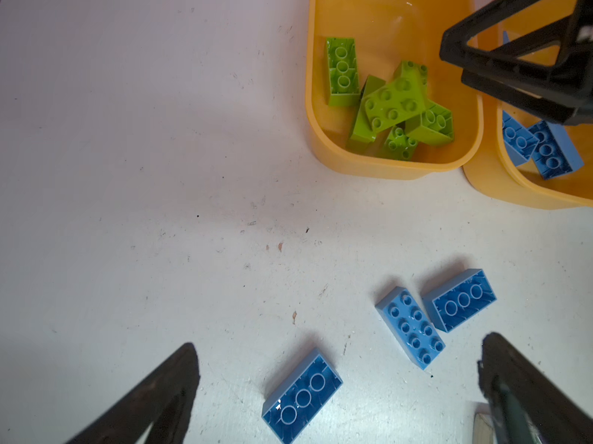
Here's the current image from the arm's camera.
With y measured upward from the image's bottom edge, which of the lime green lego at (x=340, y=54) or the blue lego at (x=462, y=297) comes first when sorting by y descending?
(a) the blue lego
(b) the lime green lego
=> (b)
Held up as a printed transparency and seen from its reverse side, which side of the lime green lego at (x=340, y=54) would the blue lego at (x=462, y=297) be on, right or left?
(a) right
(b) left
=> (b)
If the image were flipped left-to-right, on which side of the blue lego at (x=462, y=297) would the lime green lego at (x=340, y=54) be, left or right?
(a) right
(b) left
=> (a)
